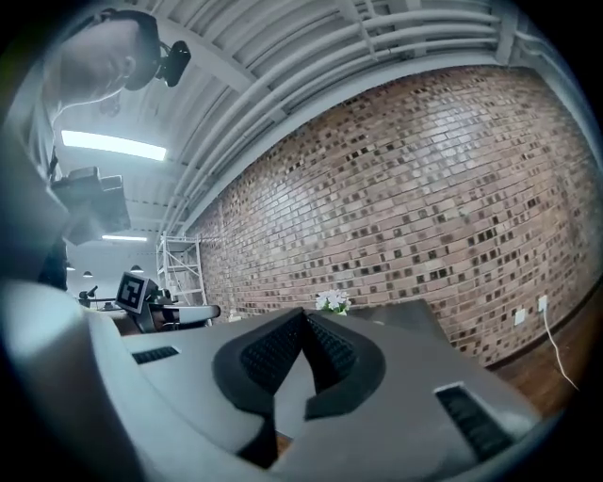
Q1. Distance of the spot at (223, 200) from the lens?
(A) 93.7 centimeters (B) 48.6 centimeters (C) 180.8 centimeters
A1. C

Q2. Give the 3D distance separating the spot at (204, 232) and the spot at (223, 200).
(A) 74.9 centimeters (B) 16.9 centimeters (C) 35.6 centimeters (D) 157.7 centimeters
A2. A

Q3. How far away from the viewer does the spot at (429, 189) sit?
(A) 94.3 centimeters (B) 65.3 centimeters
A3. B

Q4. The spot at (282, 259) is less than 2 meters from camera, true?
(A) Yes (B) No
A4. A

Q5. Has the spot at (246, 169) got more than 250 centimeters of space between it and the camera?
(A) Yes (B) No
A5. B

